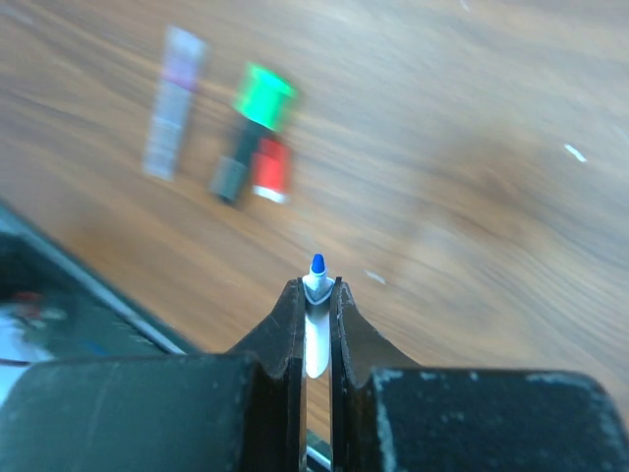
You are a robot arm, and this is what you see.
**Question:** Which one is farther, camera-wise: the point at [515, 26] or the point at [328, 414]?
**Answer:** point at [328, 414]

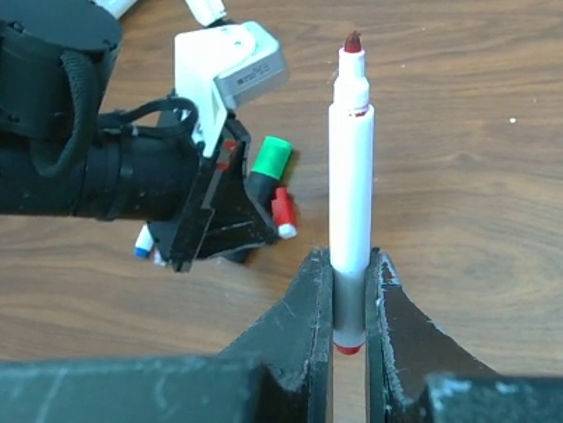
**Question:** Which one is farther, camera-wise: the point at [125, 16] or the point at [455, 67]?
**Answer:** point at [125, 16]

